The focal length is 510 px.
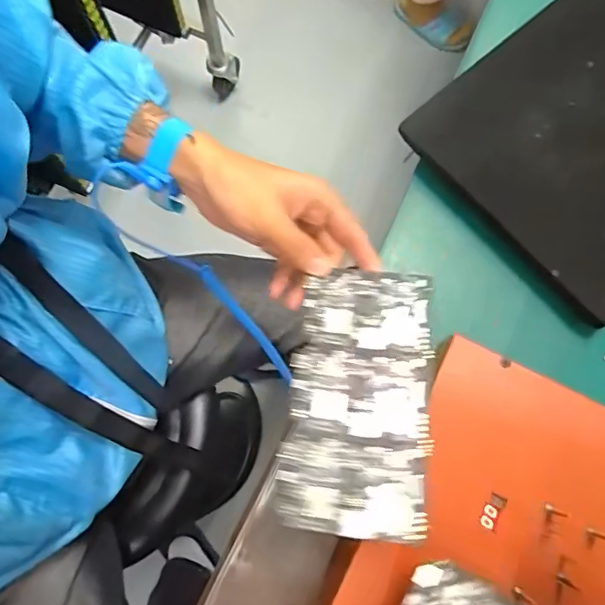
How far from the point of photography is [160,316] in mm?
527

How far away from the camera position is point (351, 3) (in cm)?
150.8

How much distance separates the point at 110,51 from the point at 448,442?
1.209ft

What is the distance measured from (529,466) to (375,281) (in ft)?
0.534

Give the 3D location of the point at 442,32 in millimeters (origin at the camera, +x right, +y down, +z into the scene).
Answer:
(380, -736, 1381)

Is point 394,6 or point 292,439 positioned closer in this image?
point 292,439

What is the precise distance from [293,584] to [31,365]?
264 mm

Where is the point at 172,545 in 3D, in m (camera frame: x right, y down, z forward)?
(-0.258, 0.482, 1.005)

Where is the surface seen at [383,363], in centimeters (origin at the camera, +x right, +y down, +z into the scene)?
(5.2, 3.9, 32.4)

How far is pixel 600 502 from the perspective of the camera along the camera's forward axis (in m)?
0.337

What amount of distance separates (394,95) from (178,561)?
4.686 feet

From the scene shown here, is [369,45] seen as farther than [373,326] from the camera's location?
Yes

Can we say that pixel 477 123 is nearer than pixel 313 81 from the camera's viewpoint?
Yes

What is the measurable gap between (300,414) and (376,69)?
154.0 centimetres

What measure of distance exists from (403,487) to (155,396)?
287 millimetres

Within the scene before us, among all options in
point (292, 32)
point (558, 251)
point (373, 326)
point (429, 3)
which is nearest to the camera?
point (373, 326)

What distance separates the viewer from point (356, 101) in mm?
1720

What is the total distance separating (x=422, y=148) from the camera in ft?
1.507

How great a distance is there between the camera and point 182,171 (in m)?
0.367

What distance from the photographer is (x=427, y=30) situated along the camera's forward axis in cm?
140.5

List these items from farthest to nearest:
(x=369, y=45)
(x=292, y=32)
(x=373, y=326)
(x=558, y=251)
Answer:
(x=292, y=32) > (x=369, y=45) > (x=558, y=251) > (x=373, y=326)

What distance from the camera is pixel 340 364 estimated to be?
325 millimetres

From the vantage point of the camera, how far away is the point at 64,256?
1.426 feet
